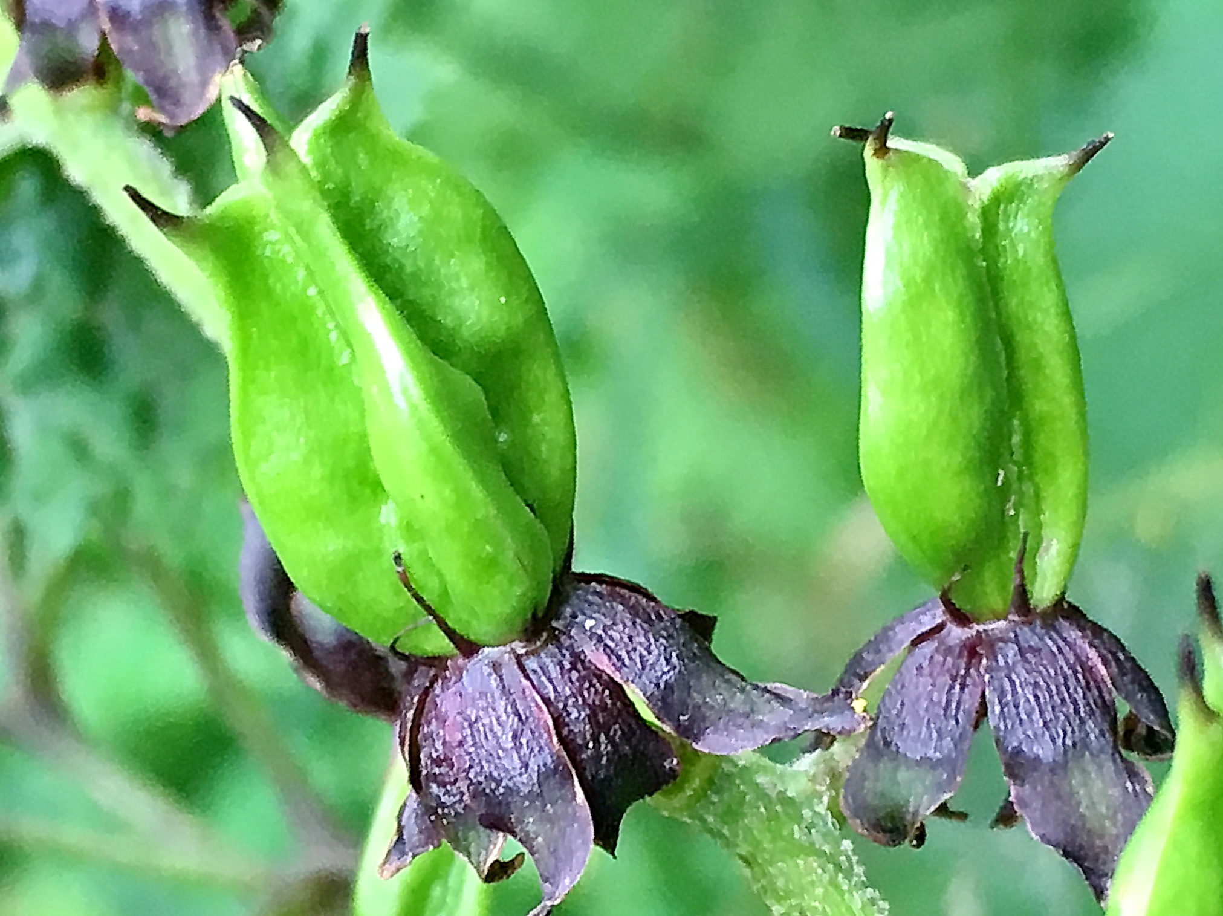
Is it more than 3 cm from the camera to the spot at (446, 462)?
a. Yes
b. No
a
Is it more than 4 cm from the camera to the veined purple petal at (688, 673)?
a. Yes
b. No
a
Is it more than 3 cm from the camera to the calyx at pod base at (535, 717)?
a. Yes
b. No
a
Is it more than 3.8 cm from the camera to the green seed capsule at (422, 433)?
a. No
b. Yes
b
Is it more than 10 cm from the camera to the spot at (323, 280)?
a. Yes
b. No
b
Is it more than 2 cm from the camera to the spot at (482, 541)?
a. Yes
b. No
a
